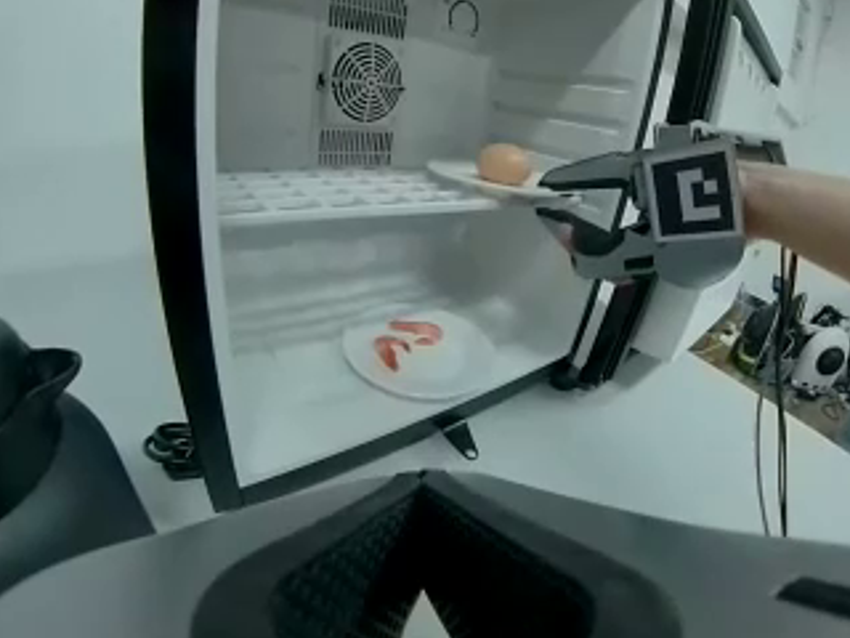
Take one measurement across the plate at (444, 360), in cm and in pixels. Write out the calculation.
Physical span ≈ 15.5 cm
Opposite edges: (343, 354), (492, 354)
Span in pixels = 492 − 343 = 149 px
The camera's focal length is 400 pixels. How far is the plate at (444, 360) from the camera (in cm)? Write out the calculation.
Depth = focal length × physical span / span in pixels = 400 × 15.5 / 149 = 41.6 cm
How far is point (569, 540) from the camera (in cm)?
6.8
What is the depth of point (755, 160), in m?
0.232
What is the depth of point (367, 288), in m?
0.508
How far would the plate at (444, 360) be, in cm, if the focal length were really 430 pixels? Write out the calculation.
Depth = focal length × physical span / span in pixels = 430 × 15.5 / 149 = 44.7 cm
